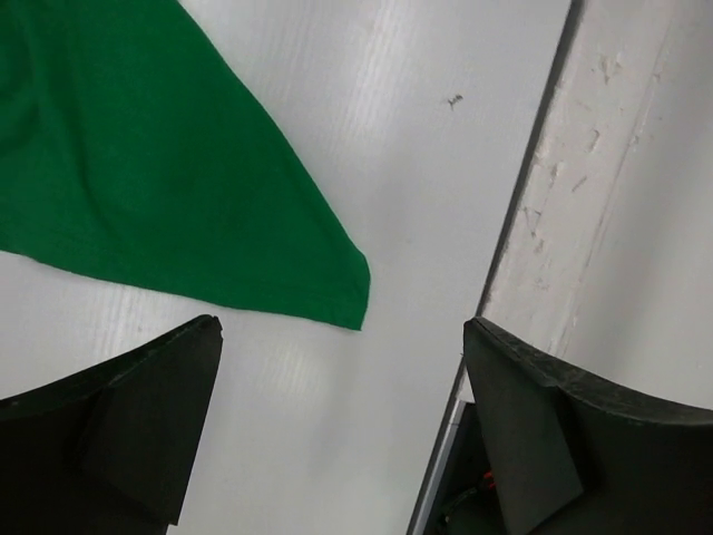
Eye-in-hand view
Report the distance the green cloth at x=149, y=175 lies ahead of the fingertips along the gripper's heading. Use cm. 12.3 cm
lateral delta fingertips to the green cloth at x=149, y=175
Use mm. 117 mm left
